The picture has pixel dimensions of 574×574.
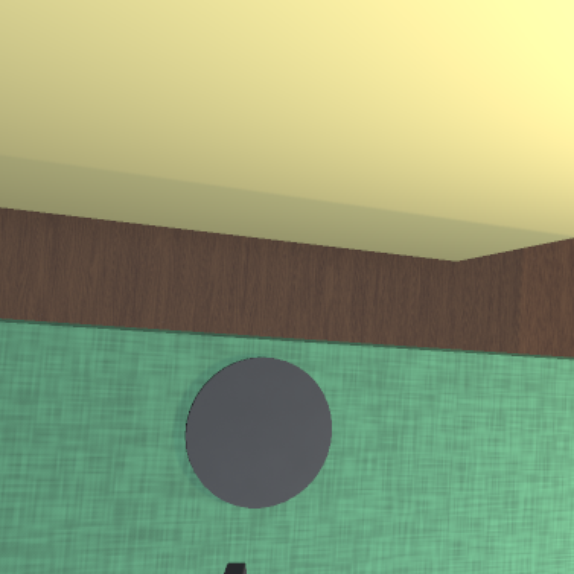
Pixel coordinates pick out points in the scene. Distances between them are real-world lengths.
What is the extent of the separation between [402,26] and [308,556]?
346 mm

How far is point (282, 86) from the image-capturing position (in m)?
0.548

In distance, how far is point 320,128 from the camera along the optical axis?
0.646 metres

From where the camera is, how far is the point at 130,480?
38.4cm

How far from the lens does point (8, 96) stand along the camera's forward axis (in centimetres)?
63.4

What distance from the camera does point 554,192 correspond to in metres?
0.809

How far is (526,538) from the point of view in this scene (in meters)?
0.451

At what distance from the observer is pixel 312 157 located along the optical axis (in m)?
0.746

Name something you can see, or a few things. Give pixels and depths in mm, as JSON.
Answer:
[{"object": "coaster", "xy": [258, 433], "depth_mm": 401}]

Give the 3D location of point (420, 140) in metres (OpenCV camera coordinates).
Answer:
(0.135, -0.147, 0.655)

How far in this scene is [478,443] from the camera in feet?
1.462

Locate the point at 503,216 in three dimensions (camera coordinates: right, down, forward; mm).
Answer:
(326, -106, 971)
